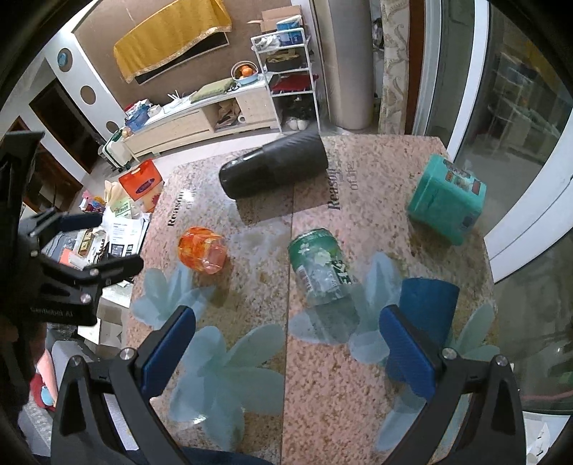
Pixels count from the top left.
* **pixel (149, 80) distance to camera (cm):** 130.6
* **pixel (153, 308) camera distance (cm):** 32.1
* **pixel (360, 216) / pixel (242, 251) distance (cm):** 18.6
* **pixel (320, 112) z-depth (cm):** 137.9
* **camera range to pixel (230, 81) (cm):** 129.6
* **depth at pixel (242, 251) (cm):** 33.0
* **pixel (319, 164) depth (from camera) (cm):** 32.1
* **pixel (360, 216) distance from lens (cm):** 31.3
